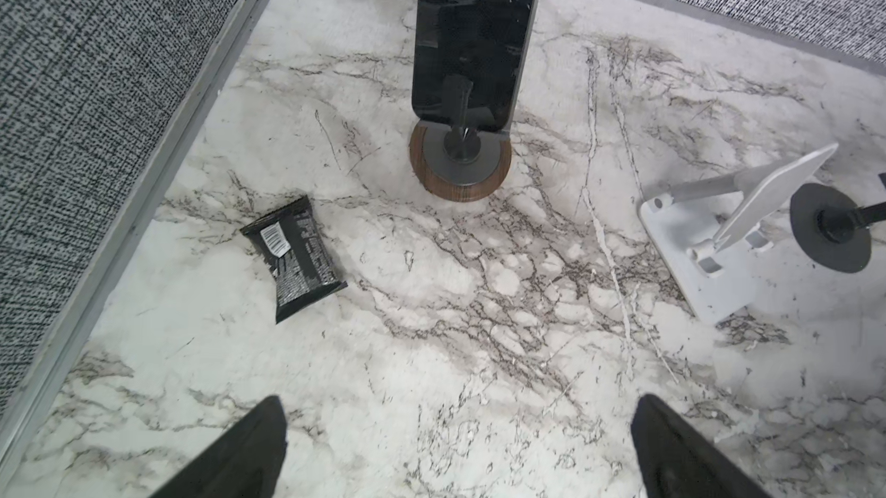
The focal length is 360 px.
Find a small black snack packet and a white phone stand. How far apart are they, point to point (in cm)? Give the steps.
Small black snack packet: pixel (285, 235), depth ≈ 27.0 cm
White phone stand: pixel (706, 259), depth ≈ 28.4 cm
Offset in the image plane ≈ 32.9 cm
Depth offset = 28.4 - 27.0 = 1.4 cm
Straight-line distance = sqrt(offset in the image plane^2 + depth offset^2) = sqrt(32.9^2 + 1.4^2) = 32.9 cm
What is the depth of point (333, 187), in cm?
31.0
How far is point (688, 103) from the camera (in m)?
0.374
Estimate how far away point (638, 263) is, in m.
0.318
